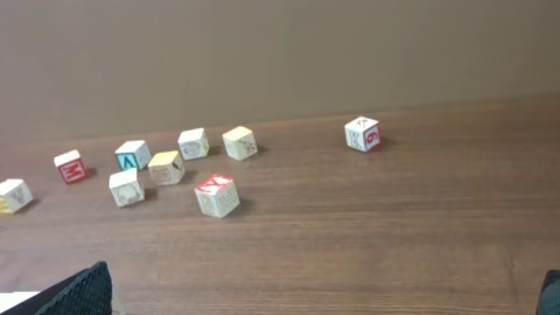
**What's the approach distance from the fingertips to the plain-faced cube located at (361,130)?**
0.401 metres

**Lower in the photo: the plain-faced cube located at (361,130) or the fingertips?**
the fingertips

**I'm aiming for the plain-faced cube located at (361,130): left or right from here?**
right

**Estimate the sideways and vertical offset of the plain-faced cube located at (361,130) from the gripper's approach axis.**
right: 0.039 metres and down: 0.147 metres

